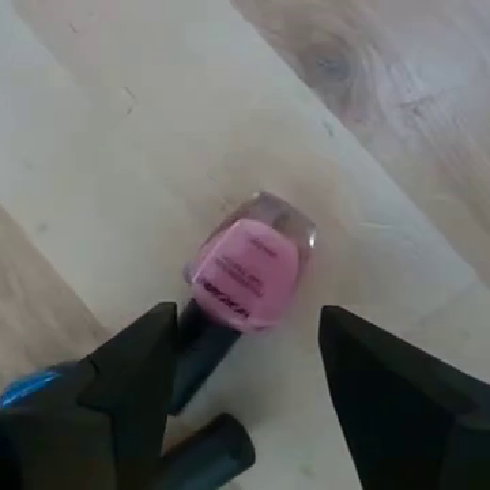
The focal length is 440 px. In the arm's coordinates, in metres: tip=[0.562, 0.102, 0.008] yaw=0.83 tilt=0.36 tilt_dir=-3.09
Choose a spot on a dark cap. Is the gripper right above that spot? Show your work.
Dark cap: at (200, 349)
Going straight down, the gripper lands at: (251, 321)
Error right in the image ≈ -0.014 m
Error up in the image ≈ -0.010 m
Image right, in the arm's axes = (cos(yaw), sin(yaw)) = (cos(0.83), sin(0.83)) = (0.675, 0.738)
Image up, in the arm's axes = (-sin(yaw), cos(yaw)) = (-0.738, 0.675)
Move = error right × image right + error up × image up = -0.014 × (0.675, 0.738) + (-0.010) × (-0.738, 0.675) = (-0.002, -0.017) m
Goal = tip + move = (0.562, 0.102) + (-0.002, -0.017) = (0.560, 0.085) m
Distance to move = √((-0.002)² + (-0.017)²) = 0.017 m
Lined up (within 0.02 m)? 0.017 < 0.02, so yes
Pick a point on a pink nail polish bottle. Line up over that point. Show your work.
Pink nail polish bottle: at (247, 270)
Going straight down, the gripper lands at: (251, 321)
Error right in the image ≈ -0.001 m
Error up in the image ≈ 0.013 m
Image right, in the arm's axes = (cos(yaw), sin(yaw)) = (cos(0.83), sin(0.83)) = (0.675, 0.738)
Image up, in the arm's axes = (-sin(yaw), cos(yaw)) = (-0.738, 0.675)
Move = error right × image right + error up × image up = -0.001 × (0.675, 0.738) + 0.013 × (-0.738, 0.675) = (-0.010, 0.008) m
Goal = tip + move = (0.562, 0.102) + (-0.010, 0.008) = (0.552, 0.110) m
Distance to move = √((-0.010)² + 0.008²) = 0.013 m
Lined up to begin with (within 0.02 m)? 0.013 < 0.02, so yes
